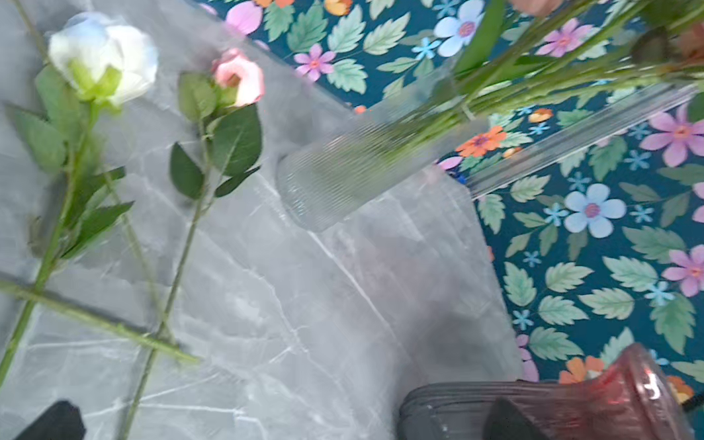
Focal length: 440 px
Need depth of the spot at pixel (304,321) from the camera.
a: 1.769m
b: 0.682m
c: 0.424m
d: 1.099m
c
How much farther away does the spot at pixel (413,382) sit than the spot at pixel (34,53)?
a: 0.134m
b: 0.239m
b
what is distance of the spot at pixel (388,421) to the camera
a: 2.165m
b: 4.640m
c: 0.472m
d: 1.010m
c
Tell me how far into the scene the spot at pixel (128,19) sits, measured from the camera.
a: 0.599m
b: 0.374m
c: 0.960m
b
How far is the spot at pixel (34,53) located from the spot at pixel (413,382)?
a: 0.240m
b: 0.480m
b
How much is the distance from the spot at pixel (550,227) to the spot at pixel (388,421)?
a: 0.548m
b: 0.788m
a
Depth estimate for the spot at pixel (550,227), please.
a: 2.605m
b: 0.877m
c: 4.491m
d: 1.511m
b
Find the distance between the spot at pixel (55,87) and the camera.
a: 0.148m
b: 0.079m
c: 0.278m
d: 0.521m
c
